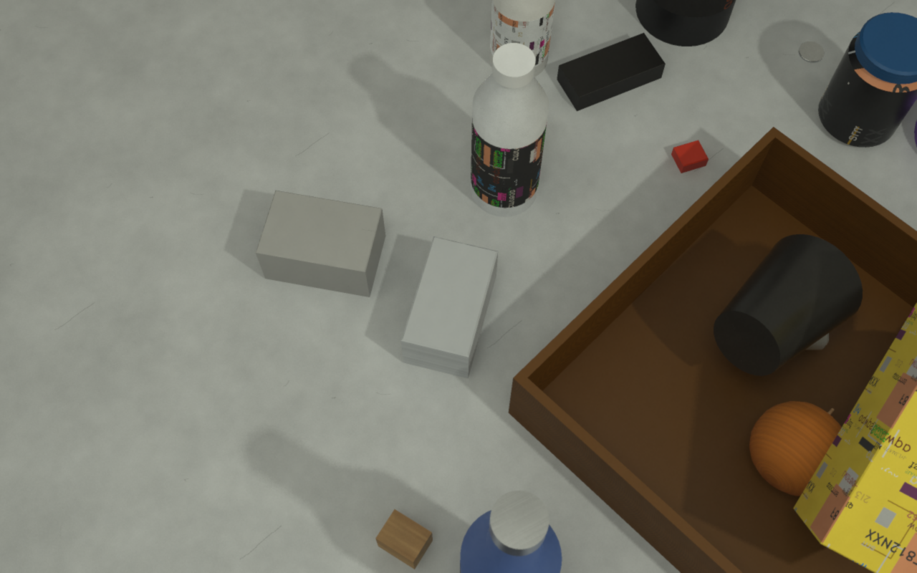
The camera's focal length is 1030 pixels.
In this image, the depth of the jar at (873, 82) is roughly 82.2 centimeters.
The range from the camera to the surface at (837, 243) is 84.2 centimeters.
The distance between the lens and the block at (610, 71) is 90.6 centimeters.
